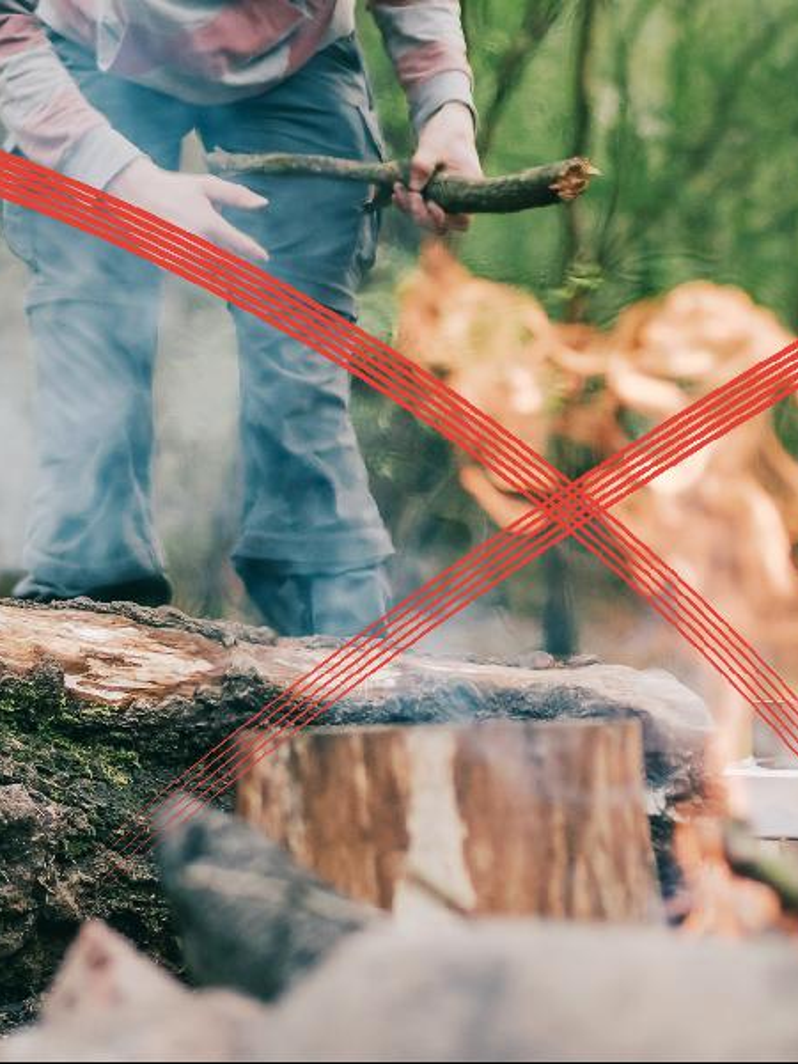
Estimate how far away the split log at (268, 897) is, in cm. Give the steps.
Edge pixels: (155, 813), (342, 942)
Real size ≈ 30.2 cm
Size in the image = √((342 − 155)² + (942 − 813)²) = 227 px
Focal length ≈ 1250 px
Distance = focal length × real size / size in the image = 1250 × 30.2 / 227 = 166.3 cm
